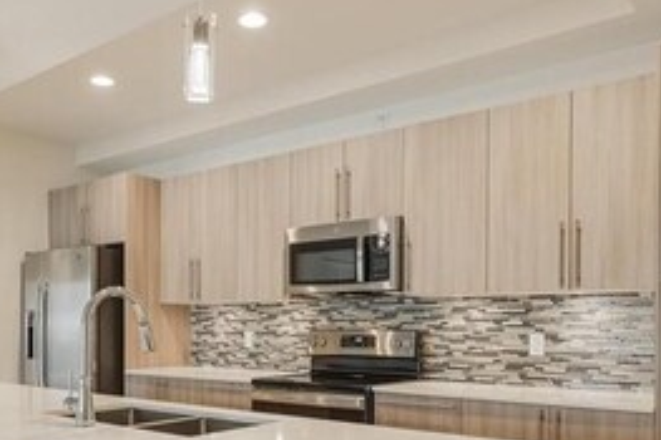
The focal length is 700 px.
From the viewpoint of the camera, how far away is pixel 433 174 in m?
3.79

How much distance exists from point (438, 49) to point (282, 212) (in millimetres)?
1310

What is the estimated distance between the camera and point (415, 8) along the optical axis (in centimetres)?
341

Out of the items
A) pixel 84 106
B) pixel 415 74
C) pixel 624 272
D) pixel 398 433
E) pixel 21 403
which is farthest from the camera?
pixel 84 106

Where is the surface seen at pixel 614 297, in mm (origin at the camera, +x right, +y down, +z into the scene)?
(1338, 393, 3451)

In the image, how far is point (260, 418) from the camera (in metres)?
2.23

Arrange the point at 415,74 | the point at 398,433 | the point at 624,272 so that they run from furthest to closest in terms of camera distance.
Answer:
the point at 415,74 → the point at 624,272 → the point at 398,433

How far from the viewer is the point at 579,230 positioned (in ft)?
10.8

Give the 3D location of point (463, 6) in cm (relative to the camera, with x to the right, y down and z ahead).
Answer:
(58, -93, 339)

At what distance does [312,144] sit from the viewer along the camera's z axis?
14.9ft

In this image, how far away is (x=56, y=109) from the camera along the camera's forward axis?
15.4 feet

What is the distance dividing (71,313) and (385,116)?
7.90 ft

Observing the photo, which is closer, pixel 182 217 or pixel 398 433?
pixel 398 433

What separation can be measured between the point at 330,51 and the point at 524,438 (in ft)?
7.16

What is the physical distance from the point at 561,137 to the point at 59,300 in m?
3.32

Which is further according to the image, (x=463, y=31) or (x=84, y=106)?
(x=84, y=106)

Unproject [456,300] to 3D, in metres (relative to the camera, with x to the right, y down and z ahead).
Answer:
(0.68, 0.47, 3.95)

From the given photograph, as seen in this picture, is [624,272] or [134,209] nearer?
[624,272]

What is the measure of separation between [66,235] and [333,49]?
258 cm

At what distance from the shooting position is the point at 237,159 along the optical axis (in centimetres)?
510

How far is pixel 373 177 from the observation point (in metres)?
4.02

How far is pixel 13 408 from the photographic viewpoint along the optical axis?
2344 millimetres

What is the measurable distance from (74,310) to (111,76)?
1.55m
